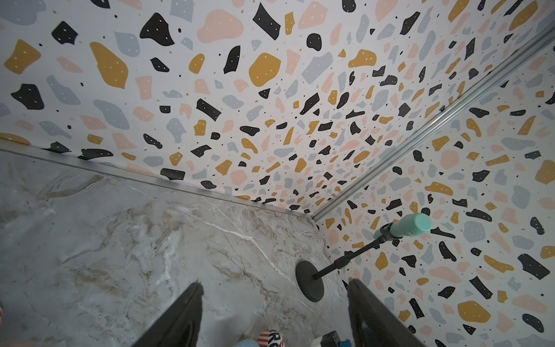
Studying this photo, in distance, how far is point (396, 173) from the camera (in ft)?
2.477

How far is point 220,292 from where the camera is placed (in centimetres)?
39.7

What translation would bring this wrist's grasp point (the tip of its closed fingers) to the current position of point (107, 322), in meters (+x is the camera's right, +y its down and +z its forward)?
(-0.228, 0.130, 0.169)

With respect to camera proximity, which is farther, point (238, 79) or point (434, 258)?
point (434, 258)

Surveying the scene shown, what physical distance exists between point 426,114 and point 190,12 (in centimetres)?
74.1

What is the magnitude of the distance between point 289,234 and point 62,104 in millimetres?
616

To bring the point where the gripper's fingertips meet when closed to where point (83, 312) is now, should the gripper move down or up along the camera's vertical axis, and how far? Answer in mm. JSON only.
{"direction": "down", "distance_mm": 112}

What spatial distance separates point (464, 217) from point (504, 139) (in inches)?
9.60

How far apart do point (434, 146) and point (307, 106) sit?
53.6 centimetres

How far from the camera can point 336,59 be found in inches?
16.30

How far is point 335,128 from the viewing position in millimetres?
568

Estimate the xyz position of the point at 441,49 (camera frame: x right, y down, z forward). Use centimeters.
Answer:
(41.6, -30.5, 48.5)

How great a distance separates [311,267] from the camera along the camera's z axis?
2.086 ft

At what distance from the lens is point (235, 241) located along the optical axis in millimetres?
503

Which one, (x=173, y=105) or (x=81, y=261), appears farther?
(x=173, y=105)

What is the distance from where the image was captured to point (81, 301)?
260mm

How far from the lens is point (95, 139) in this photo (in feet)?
1.200

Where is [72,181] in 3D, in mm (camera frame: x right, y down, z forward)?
(-347, 1, 334)

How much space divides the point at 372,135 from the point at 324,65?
0.333 m

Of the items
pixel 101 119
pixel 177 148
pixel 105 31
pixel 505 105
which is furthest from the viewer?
pixel 505 105

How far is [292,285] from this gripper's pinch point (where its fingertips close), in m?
0.510

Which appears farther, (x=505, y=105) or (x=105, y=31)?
(x=505, y=105)

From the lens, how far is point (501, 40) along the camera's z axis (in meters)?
0.526

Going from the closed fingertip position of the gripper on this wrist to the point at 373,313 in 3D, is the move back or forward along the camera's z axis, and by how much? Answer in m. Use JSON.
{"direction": "back", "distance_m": 0.025}

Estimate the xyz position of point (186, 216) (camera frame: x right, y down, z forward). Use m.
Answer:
(-0.202, 0.076, 0.446)

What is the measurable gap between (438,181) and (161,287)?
841 mm

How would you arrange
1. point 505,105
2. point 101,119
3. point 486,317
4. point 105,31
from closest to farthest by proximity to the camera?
1. point 105,31
2. point 101,119
3. point 486,317
4. point 505,105
